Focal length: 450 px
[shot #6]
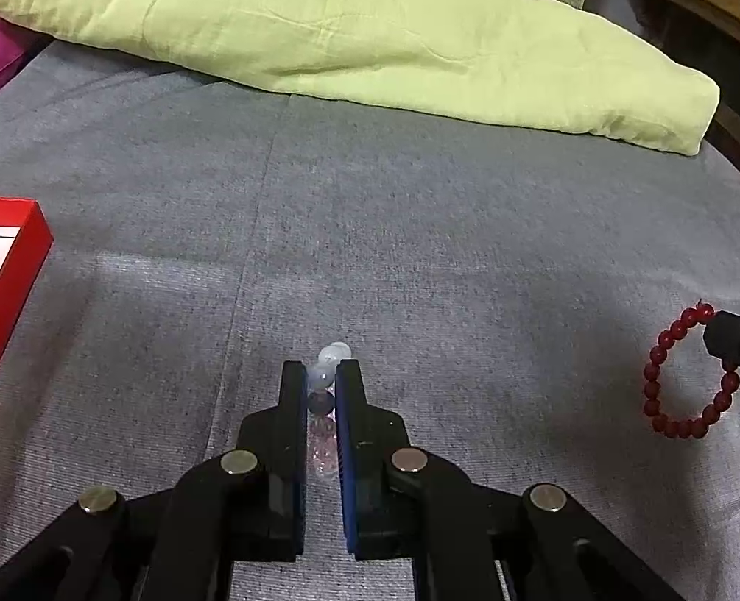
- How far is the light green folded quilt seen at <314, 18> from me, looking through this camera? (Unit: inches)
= 12.8
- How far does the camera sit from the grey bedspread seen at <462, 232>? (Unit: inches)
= 11.1
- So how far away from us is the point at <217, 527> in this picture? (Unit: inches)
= 2.6
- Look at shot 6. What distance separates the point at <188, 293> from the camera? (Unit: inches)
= 8.6
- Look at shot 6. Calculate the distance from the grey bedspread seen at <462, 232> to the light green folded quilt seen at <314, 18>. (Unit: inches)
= 8.8
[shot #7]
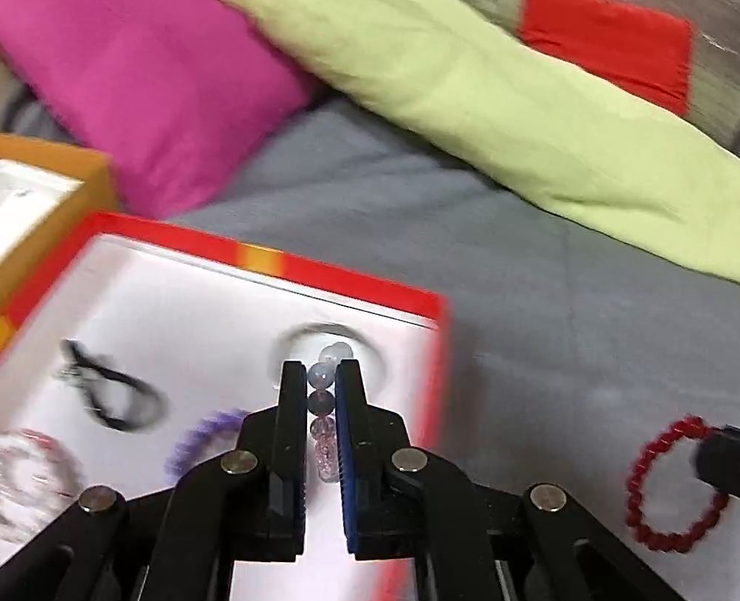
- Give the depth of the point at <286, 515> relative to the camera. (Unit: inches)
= 2.9
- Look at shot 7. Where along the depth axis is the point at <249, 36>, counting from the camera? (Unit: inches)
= 15.3
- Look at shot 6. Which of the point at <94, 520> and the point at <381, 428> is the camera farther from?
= point at <381, 428>
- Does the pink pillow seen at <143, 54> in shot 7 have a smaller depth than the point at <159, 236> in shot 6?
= No
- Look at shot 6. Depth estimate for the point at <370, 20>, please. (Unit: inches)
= 13.4
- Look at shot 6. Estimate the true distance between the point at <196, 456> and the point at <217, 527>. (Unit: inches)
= 4.6
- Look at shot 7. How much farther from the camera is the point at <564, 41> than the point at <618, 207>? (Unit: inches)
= 12.9
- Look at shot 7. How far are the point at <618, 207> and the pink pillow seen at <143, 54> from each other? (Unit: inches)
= 19.8
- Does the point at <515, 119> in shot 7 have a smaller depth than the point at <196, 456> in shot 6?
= No
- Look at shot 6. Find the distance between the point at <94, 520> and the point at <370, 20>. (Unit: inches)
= 15.8
